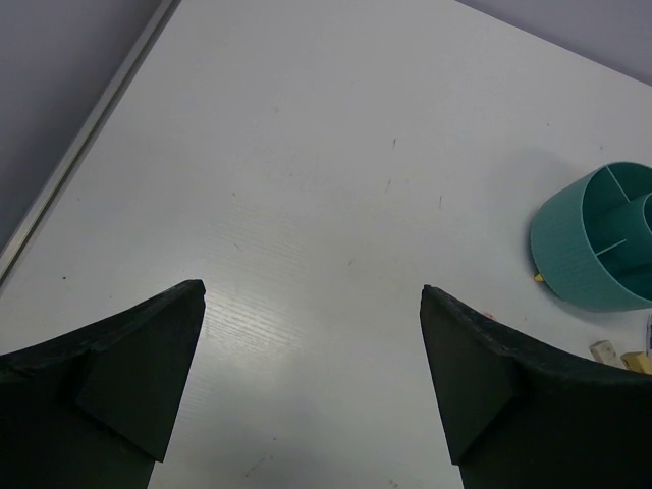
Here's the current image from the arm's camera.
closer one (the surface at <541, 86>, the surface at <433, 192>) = surface at <433, 192>
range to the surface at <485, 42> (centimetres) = 54.7
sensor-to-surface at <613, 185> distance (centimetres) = 40.2
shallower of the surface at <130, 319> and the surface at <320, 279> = surface at <130, 319>
